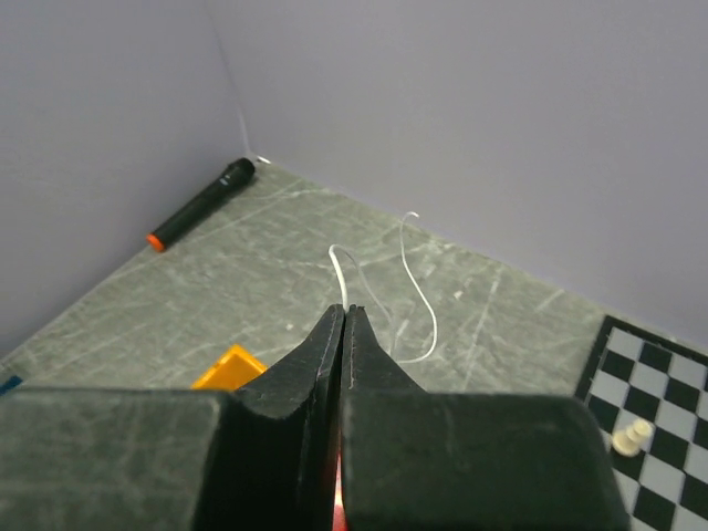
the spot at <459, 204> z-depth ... 26.0 inches.
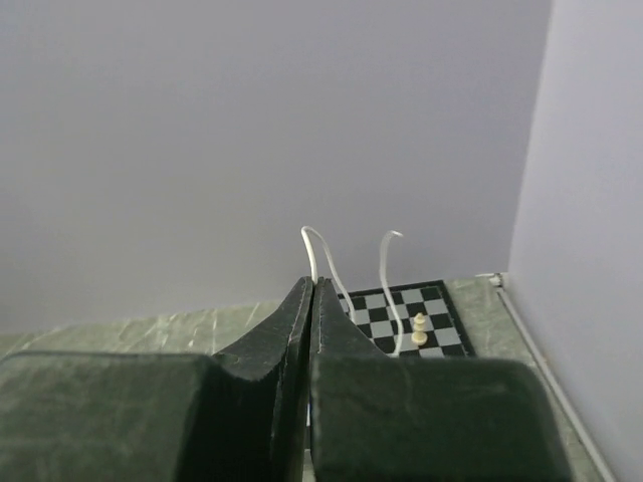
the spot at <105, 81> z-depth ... 22.5 inches.
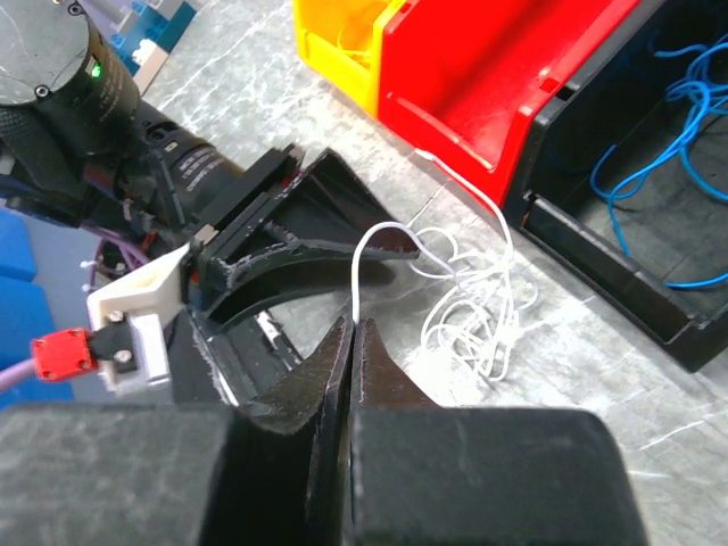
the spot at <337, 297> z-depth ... 13.2 inches.
